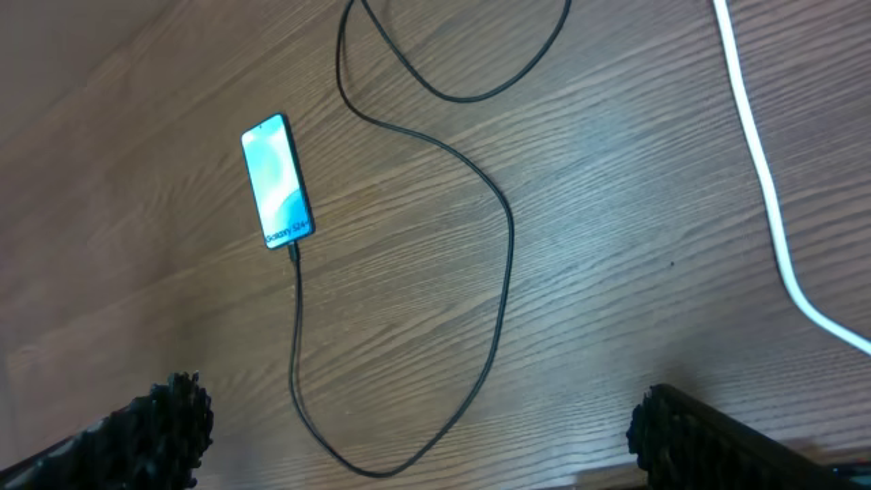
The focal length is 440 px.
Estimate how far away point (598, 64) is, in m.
0.401
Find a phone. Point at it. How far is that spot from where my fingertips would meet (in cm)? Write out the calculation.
Where the fingertips would meet: pixel (430, 405), depth ≈ 9.5 cm
Phone: pixel (267, 140), depth ≈ 55.3 cm
Ahead = object depth - fingertip depth = 55.3 - 9.5 = 45.8 cm
Right of the fingertips ≈ -20.6 cm
Down from the fingertips ≈ -16.3 cm
Distance = √(ahead² + right² + down²) = √(45.8² + (-20.6)² + (-16.3)²) = 52.8 cm
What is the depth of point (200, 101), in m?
0.615
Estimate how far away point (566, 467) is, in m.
0.413
